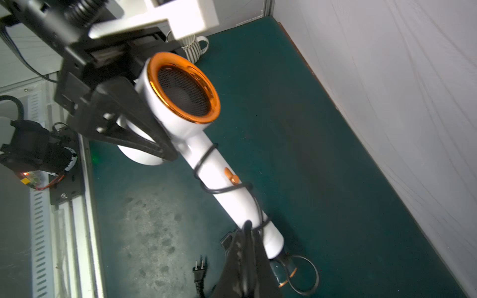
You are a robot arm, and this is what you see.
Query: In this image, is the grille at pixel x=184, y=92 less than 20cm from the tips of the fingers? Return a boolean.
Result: true
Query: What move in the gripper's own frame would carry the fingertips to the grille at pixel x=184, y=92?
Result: 5.9cm to the left, 5.8cm up, 10.2cm forward
